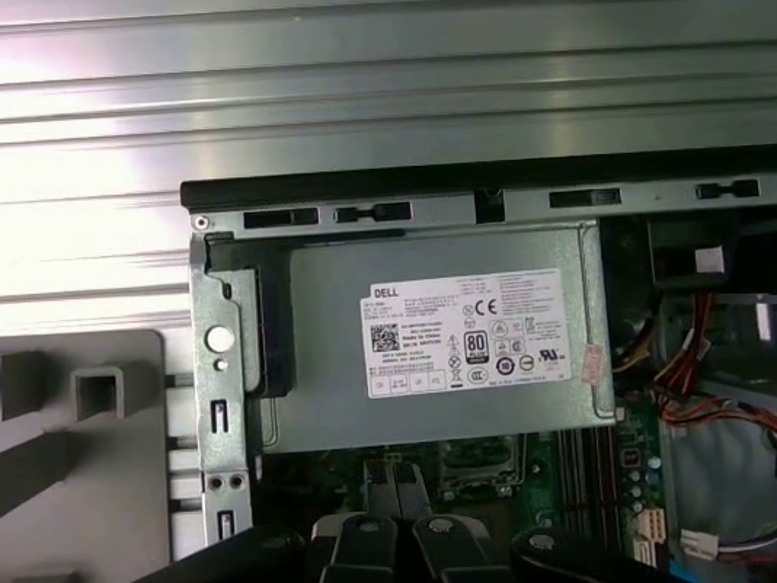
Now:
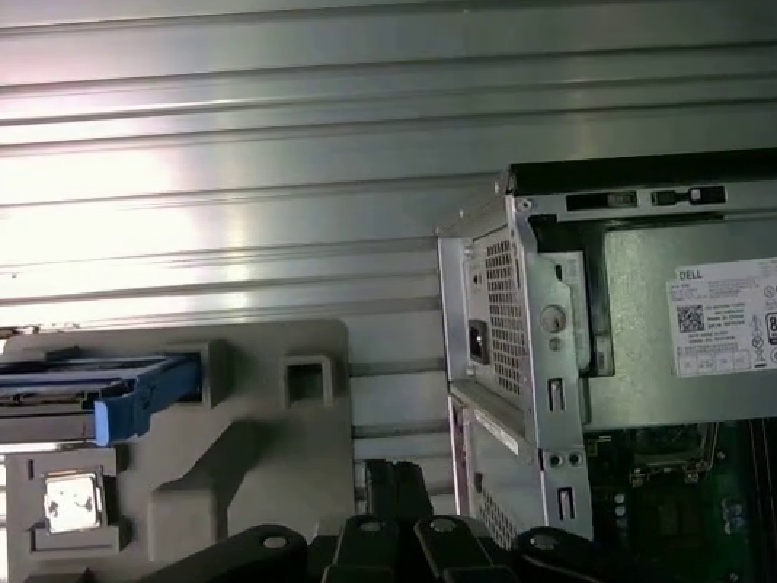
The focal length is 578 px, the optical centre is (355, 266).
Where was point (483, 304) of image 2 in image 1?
hidden
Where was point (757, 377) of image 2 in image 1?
[456, 397]
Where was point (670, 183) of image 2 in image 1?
[351, 200]
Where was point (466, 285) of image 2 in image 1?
hidden
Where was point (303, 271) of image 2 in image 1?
[122, 281]
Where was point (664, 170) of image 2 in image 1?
[347, 186]
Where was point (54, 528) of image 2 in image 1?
out of view
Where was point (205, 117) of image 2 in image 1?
[27, 127]
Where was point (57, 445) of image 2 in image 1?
out of view
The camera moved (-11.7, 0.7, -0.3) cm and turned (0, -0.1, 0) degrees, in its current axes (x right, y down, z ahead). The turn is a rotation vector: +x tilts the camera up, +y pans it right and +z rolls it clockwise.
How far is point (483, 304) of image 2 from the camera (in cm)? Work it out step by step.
In image 1: hidden, so can't triangulate
Depth by eye ≈ 32.1 cm
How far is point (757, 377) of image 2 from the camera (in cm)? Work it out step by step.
In image 1: (456, 397)
Lens distortion: small
With the camera's turn undone = (456, 397) rotated by (0, 0.1, 0) degrees = (457, 397)
Parallax in x = 457 - 757 = -300 px
Pixels from centre = 457 - 355 = 102 px
Depth = (focal length × move right - pixels from centre × move ahead) / parallax = (578 × (-11.7) - 102 × (-0.3)) / (-300) = (-6762.6 - (-30.6)) / (-300) = -6732 / (-300) = 22.4 cm
